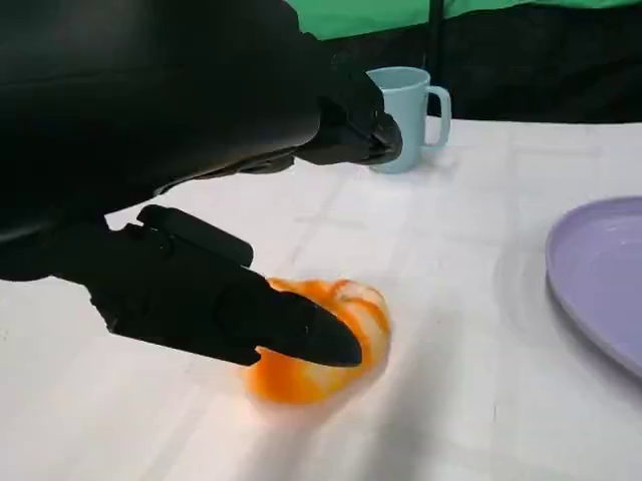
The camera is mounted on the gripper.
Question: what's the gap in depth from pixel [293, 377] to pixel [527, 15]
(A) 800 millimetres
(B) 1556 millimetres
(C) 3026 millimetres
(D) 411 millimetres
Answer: D

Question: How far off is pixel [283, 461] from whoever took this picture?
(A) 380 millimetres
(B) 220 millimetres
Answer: B

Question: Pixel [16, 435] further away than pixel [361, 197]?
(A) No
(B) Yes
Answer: A

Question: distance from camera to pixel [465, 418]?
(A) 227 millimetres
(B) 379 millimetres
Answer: A

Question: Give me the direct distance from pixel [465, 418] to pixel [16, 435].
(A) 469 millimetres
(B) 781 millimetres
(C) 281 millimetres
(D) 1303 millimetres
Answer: C

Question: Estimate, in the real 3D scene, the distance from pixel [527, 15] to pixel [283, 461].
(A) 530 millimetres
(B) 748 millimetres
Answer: B

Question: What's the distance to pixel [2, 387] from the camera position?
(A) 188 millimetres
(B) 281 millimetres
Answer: B

